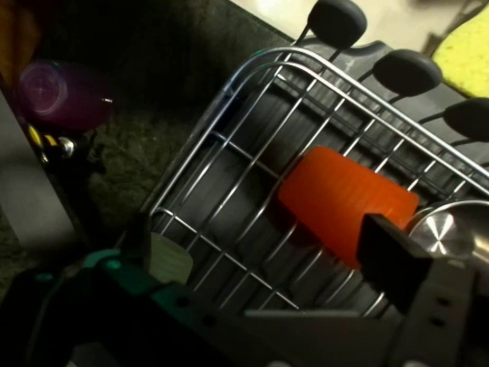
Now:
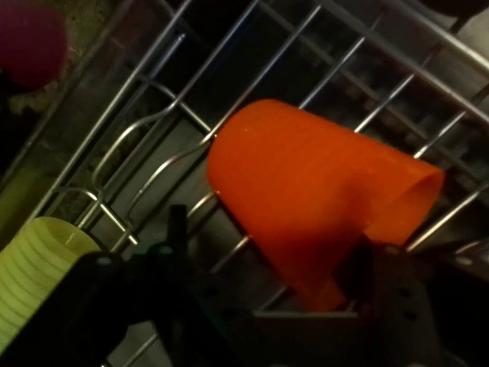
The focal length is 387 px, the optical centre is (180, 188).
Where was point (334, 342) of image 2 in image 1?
on the gripper
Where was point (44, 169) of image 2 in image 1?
[153, 202]
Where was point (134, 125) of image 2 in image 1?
[208, 164]
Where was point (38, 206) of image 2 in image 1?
hidden
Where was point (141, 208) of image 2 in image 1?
[203, 215]
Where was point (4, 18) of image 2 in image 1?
[80, 89]
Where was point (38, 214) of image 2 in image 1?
hidden
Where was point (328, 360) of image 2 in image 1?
on the gripper
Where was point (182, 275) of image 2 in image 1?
on the gripper
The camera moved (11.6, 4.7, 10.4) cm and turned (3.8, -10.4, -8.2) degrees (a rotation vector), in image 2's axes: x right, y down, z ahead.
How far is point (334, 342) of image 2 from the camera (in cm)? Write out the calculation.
In image 1: it moves with the camera, so can't triangulate
Estimated depth ≈ 8.7 cm
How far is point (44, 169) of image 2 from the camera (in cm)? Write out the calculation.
In image 1: (153, 202)
Lens distortion: small
With the camera's turn undone = (153, 202) rotated by (-3.8, 10.4, 8.2) degrees = (220, 229)
Disparity in x = 220 - 44 = 176 px
Pixels from centre = 220 - 180 = 40 px
Depth = (focal length · move right - pixels from centre · move ahead) / disparity = (387 · 11.6 - 40 · 10.4) / 176 = (4489.2 - 416) / 176 = 4073.2 / 176 = 23.1 cm
